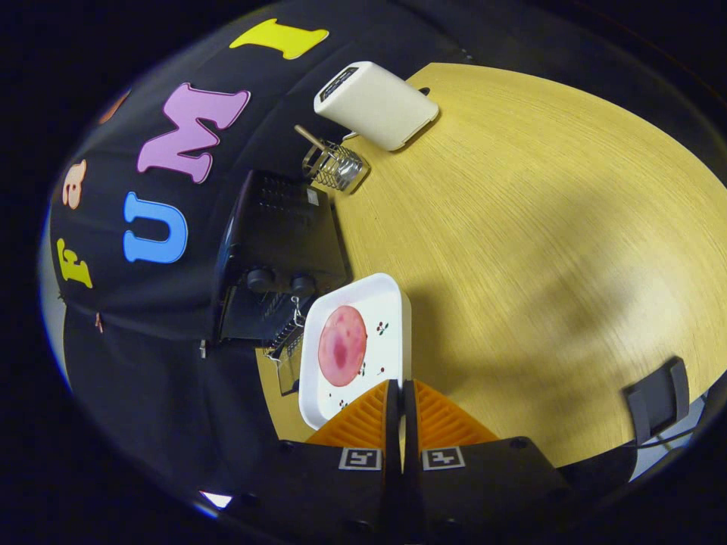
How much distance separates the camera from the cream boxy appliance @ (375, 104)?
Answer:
approximately 26.0 cm
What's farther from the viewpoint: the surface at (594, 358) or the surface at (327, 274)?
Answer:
the surface at (327, 274)
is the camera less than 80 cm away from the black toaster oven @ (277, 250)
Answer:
yes
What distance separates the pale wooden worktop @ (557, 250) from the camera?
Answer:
approximately 16.1 cm
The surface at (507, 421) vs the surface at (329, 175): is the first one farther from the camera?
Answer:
no
